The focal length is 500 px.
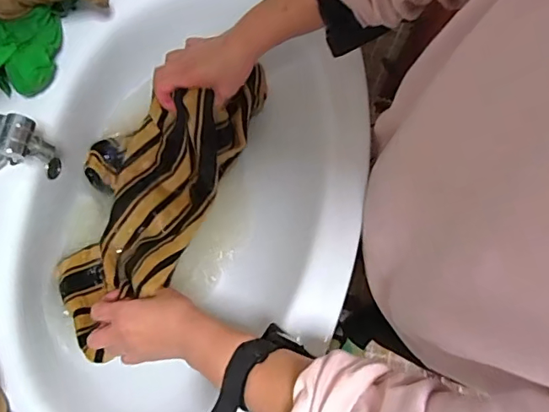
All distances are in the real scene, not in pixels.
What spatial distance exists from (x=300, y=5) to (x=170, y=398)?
470 mm

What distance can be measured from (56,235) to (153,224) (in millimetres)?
150

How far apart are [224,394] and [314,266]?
0.209 metres

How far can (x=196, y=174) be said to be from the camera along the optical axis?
630 millimetres

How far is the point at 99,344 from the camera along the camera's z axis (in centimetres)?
53.4

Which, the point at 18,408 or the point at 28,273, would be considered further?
the point at 28,273

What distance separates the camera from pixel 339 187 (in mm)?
628

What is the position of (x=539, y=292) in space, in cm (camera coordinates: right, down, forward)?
(13.8, 4.5, 26.2)

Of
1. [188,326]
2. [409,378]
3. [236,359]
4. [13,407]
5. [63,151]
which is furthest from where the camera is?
[63,151]

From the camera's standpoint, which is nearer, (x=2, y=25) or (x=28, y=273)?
(x=2, y=25)

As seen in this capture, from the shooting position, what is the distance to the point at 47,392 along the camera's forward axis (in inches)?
22.75

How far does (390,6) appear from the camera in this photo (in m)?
0.479

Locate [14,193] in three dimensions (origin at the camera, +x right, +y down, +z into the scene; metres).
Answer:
(-0.323, -0.015, 0.624)

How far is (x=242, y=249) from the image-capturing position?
0.671 m

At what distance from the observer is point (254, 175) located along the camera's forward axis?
27.64 inches

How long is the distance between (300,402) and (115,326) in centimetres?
24.3

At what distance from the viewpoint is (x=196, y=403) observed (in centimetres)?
60.1

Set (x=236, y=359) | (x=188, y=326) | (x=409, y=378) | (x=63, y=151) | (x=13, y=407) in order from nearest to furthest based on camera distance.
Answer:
(x=409, y=378), (x=236, y=359), (x=188, y=326), (x=13, y=407), (x=63, y=151)

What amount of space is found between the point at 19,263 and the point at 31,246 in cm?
2.6

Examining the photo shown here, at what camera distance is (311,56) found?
65.6 cm

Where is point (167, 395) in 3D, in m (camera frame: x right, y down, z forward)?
(-0.129, 0.229, 0.607)

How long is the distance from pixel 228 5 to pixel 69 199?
13.61 inches
